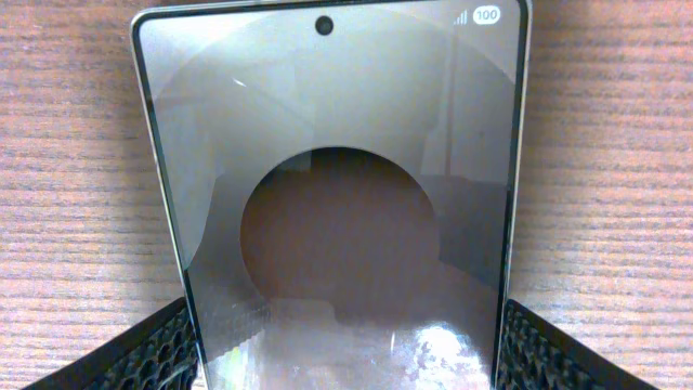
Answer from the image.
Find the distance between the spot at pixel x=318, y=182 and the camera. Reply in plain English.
The spot at pixel x=318, y=182 sits about 8.2 centimeters away.
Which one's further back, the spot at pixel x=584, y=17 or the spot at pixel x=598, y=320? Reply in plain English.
It would be the spot at pixel x=598, y=320.
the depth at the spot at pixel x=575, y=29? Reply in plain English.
7.6 centimeters or so.
